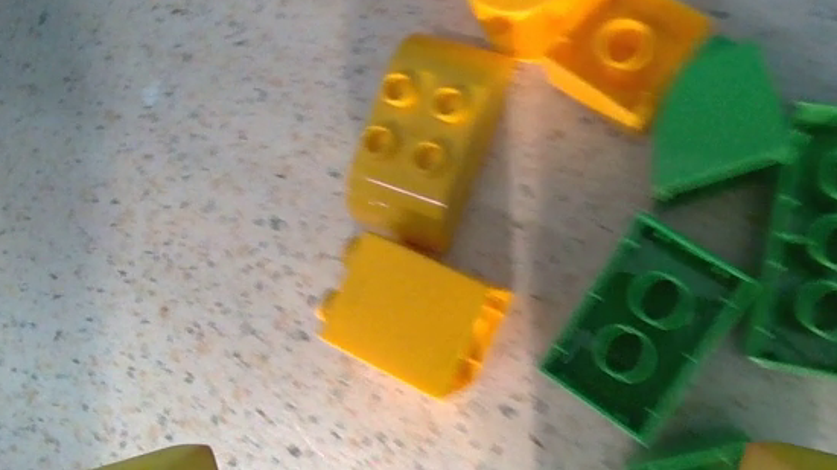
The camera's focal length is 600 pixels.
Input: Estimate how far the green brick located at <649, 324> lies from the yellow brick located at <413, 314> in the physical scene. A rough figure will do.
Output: About 6 centimetres apart.
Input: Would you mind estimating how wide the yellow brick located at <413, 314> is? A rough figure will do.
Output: Roughly 3 centimetres.
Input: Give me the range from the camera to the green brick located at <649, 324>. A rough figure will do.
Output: It's 15 centimetres away.
